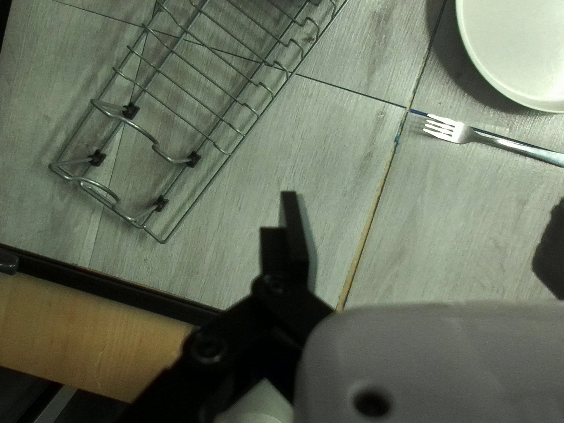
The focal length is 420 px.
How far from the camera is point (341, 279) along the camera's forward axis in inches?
20.55

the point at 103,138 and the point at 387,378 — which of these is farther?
the point at 103,138

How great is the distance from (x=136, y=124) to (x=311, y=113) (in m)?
0.20

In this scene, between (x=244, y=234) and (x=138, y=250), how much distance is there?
0.434 feet

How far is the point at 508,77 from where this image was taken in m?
0.49

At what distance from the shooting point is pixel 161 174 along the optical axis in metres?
0.49

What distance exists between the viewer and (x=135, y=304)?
502 mm

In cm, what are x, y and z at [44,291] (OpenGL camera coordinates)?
(-29.8, -10.1, -51.1)

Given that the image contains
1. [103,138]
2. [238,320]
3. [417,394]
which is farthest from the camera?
[103,138]

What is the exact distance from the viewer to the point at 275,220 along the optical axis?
20.03 inches

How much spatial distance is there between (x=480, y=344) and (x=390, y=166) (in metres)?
0.45

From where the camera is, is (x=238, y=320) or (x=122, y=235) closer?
(x=238, y=320)

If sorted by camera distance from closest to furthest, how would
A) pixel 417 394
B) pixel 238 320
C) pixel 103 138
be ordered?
pixel 417 394, pixel 238 320, pixel 103 138

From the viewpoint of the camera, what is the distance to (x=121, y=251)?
507mm

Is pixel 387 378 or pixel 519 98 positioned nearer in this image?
pixel 387 378

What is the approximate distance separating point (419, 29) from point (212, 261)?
14.06 inches

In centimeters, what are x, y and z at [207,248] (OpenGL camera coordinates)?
(-9.1, -4.5, -51.0)

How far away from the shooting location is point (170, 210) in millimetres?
501

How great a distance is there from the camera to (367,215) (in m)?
0.51

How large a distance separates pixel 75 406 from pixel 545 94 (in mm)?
835

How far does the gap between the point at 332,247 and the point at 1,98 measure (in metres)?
0.43

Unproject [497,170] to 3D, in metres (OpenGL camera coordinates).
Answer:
(0.249, 0.048, -0.510)

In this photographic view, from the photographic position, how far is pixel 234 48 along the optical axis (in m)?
0.48
